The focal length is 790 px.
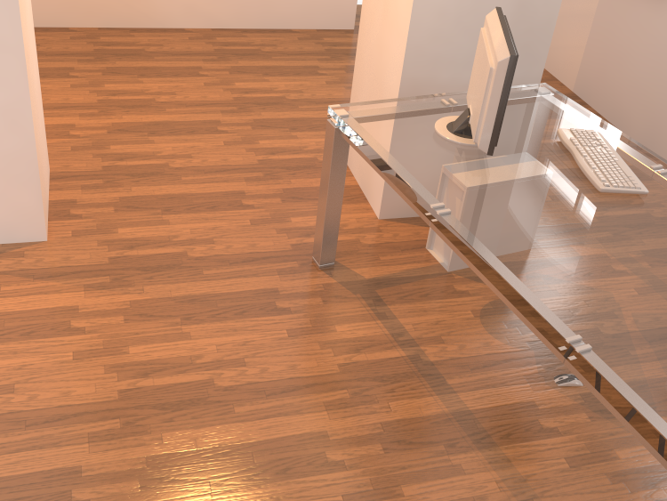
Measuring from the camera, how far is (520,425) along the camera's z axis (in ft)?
9.27

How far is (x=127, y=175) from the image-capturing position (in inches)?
156

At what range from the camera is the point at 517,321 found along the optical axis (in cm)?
331

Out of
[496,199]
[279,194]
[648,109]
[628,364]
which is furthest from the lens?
[648,109]

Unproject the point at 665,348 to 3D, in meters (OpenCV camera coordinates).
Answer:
(0.87, 0.26, 2.07)

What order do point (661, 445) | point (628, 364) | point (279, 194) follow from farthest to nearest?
point (279, 194)
point (628, 364)
point (661, 445)

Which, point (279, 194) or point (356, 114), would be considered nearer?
point (356, 114)

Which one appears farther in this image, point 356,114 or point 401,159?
point 356,114

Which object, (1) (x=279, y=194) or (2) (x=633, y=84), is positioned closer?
(1) (x=279, y=194)

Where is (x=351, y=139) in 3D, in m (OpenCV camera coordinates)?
(0.07, -0.42, 2.97)

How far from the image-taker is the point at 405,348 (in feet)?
10.2

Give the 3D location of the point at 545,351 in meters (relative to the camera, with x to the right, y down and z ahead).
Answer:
(0.85, 0.40, 3.17)

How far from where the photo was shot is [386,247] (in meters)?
3.67

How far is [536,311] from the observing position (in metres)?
2.15

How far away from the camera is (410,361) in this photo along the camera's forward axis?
3.04 m

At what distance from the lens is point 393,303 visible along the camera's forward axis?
131 inches

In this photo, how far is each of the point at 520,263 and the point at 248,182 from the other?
2.00 metres

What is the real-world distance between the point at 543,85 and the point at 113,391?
2.23 meters

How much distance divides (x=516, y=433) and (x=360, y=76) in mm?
1988

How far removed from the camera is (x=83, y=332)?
2.99 meters

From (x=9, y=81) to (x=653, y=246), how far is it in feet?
7.84

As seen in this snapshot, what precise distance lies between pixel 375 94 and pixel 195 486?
207 centimetres

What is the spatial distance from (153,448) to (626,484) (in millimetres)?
1575
